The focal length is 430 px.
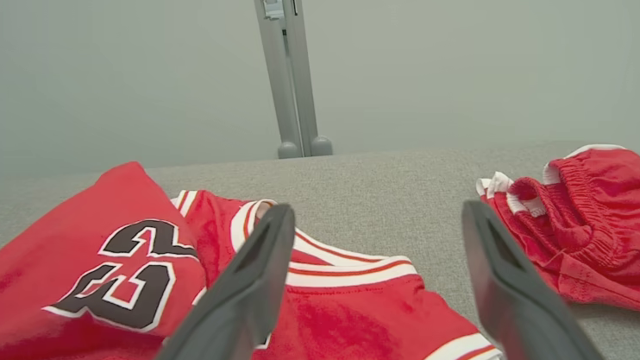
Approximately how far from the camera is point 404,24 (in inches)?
26.32

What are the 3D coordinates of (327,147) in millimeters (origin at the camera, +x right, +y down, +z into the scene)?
(14, -60, 782)

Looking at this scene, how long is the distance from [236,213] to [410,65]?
467 mm

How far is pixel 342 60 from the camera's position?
704 mm

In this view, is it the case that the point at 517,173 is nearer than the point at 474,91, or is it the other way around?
the point at 517,173

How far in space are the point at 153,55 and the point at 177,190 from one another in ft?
1.138

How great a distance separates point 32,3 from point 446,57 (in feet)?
2.080

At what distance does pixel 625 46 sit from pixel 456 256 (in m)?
0.618

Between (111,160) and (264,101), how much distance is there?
299 mm

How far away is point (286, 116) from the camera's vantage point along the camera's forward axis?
74.7 centimetres

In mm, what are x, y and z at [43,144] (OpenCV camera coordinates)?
(-478, -61, 772)

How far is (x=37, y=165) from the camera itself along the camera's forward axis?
79.5cm

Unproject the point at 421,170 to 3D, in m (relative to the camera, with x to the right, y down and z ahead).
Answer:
(0.104, -0.009, 0.428)

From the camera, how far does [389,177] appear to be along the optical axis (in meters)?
0.420

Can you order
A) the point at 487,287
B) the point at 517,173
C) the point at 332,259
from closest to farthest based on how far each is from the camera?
the point at 487,287 → the point at 332,259 → the point at 517,173

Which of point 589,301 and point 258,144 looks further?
point 258,144

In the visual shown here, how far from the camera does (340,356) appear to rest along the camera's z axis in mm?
235

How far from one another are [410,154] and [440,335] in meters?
0.261

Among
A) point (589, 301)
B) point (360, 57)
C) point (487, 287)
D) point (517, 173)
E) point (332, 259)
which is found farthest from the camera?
point (360, 57)

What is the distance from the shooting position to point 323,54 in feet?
2.296

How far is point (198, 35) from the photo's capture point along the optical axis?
671mm

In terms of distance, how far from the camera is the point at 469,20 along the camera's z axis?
65.8cm

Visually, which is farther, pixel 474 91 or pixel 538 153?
pixel 474 91
